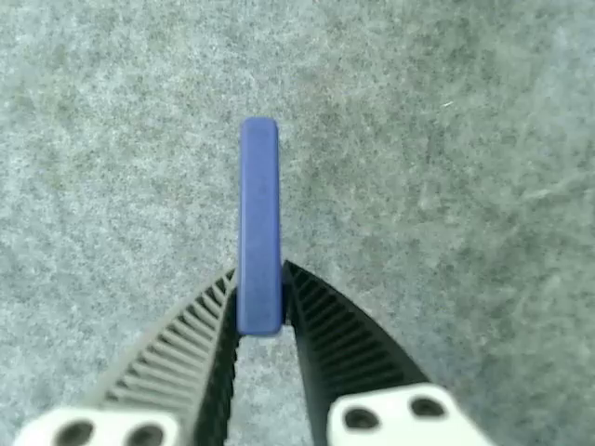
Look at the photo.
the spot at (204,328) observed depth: 3.9 inches
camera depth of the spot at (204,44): 5.5 inches
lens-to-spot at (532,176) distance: 5.5 inches
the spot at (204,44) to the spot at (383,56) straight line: 2.3 inches
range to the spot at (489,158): 5.5 inches
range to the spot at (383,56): 5.5 inches
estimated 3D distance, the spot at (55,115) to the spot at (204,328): 3.7 inches
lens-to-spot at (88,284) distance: 5.8 inches
